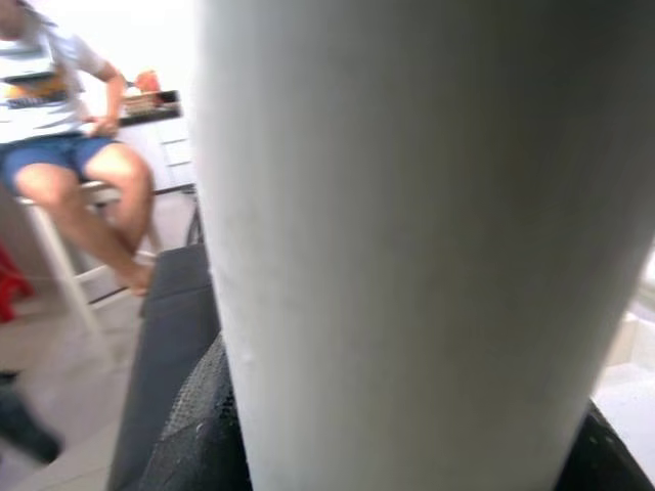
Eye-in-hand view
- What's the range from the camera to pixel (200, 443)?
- about 2.4 inches
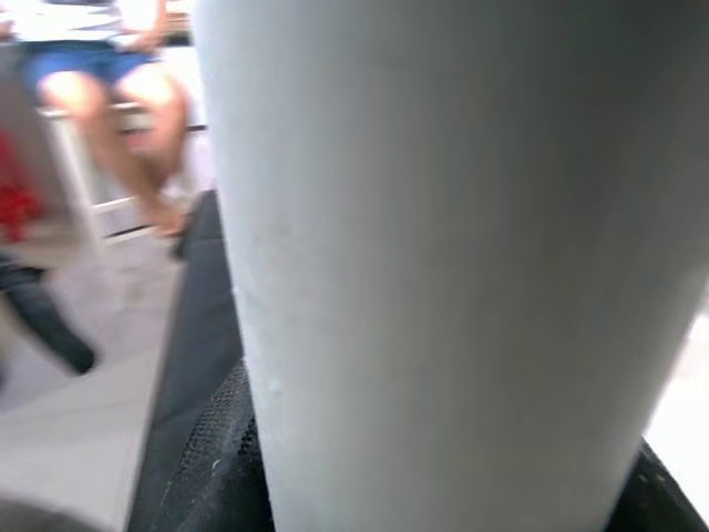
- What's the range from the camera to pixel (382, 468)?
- about 2.2 inches
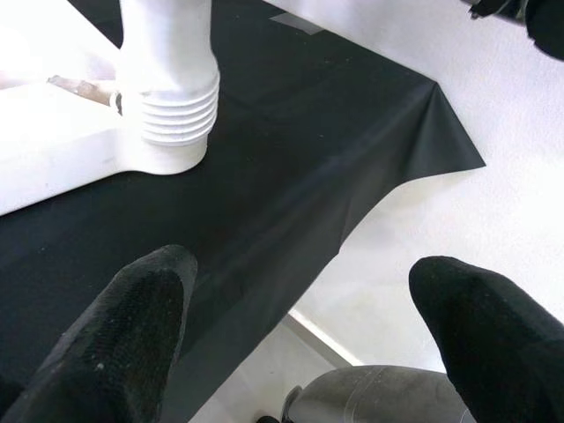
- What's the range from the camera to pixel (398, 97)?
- about 17.0 inches
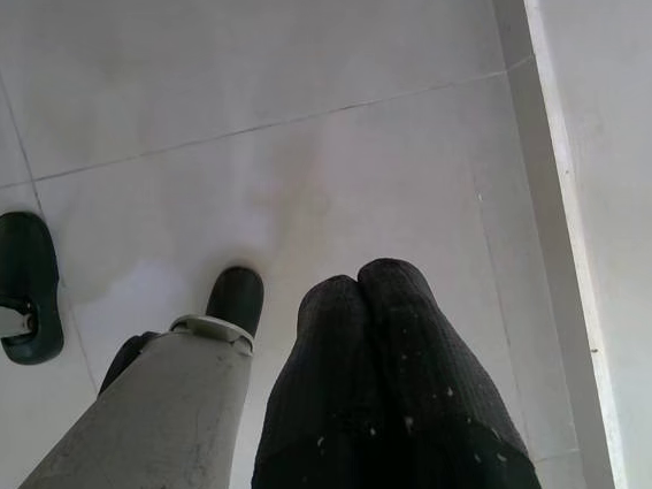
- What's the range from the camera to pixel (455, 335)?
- about 2.8 inches
